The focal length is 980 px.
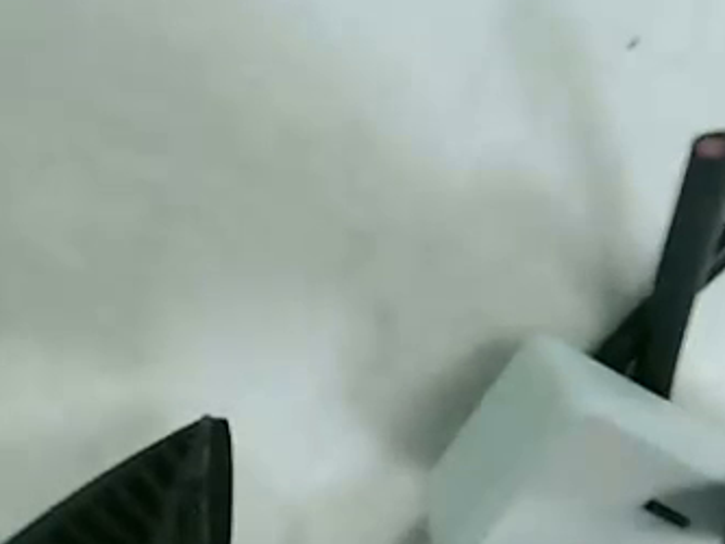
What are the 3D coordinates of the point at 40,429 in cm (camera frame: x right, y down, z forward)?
(-4.6, 2.3, 13.7)

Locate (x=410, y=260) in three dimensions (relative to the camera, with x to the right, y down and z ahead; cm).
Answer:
(0.6, -0.2, 13.1)

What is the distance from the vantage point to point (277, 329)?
13.3 cm

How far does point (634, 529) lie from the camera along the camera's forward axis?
0.411 ft

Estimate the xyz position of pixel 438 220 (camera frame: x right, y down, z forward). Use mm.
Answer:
(10, -7, 129)

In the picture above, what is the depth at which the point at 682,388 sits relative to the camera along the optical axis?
0.459 ft

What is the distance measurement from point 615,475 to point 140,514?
0.190ft

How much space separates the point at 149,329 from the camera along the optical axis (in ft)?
0.433

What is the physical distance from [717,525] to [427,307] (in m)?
0.045

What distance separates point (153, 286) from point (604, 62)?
0.063 metres

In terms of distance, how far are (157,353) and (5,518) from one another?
1.46 inches

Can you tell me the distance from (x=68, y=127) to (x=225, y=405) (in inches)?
1.72

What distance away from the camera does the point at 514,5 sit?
0.392 ft

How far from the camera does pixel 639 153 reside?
127 millimetres

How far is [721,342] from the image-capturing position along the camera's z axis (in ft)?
0.452

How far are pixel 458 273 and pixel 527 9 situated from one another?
34 mm

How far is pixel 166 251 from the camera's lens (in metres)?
0.128

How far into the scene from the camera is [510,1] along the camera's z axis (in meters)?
0.119
